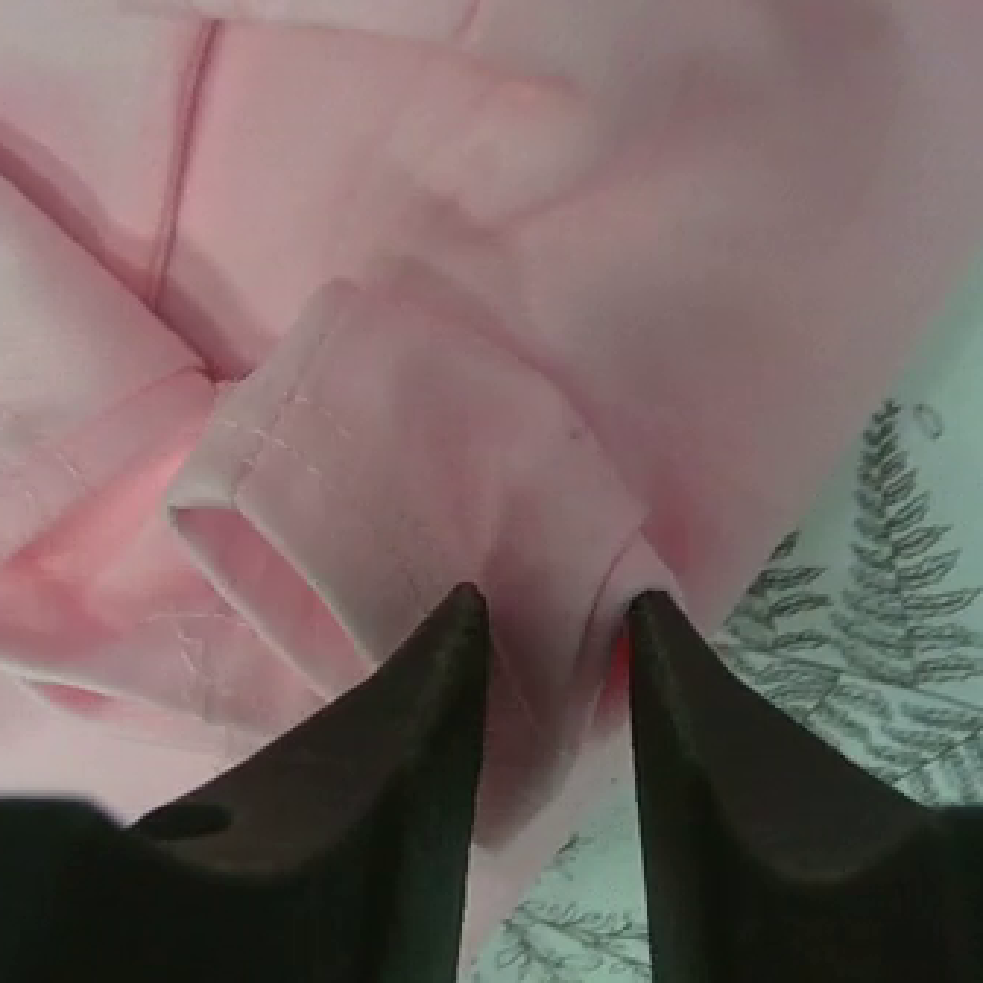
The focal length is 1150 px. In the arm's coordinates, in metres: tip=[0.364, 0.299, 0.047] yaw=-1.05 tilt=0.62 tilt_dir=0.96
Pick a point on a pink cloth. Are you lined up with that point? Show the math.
Pink cloth: pixel (235, 200)
Spot straight below the gripper: (555, 611)
Offset right in the image ≈ -0.054 m
Offset up in the image ≈ 0.049 m
Image right, in the arm's axes = (cos(yaw), sin(yaw)) = (cos(-1.05), sin(-1.05)) = (0.498, -0.867)
Image up, in the arm's axes = (-sin(yaw), cos(yaw)) = (0.867, 0.498)
Move = offset right · image right + offset up · image up = -0.054 · (0.498, -0.867) + 0.049 · (0.867, 0.498) = (0.016, 0.071) m
Goal = tip + move = (0.364, 0.299) + (0.016, 0.071) = (0.380, 0.370) m
Distance to move = √(0.016² + 0.071²) = 0.073 m
Lined up (within 0.02 m)? 0.073 ≥ 0.02, so no
